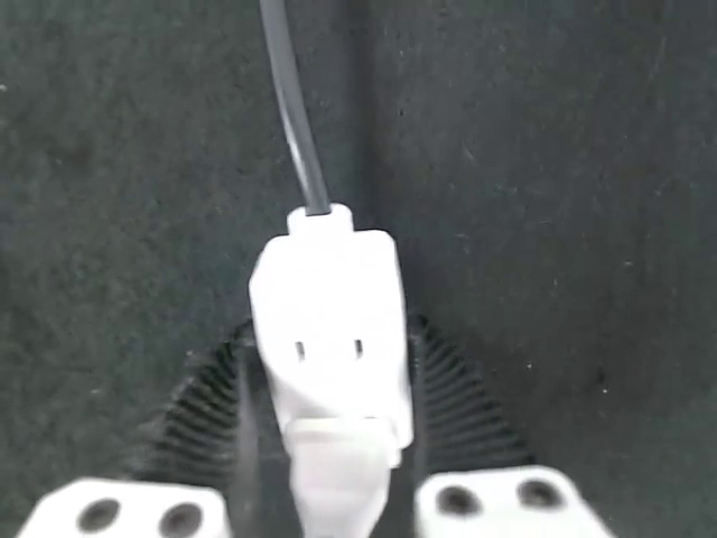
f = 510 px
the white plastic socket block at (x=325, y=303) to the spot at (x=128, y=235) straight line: 5.1 centimetres
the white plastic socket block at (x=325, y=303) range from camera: 10.4 centimetres
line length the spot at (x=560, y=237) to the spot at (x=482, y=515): 8.7 centimetres
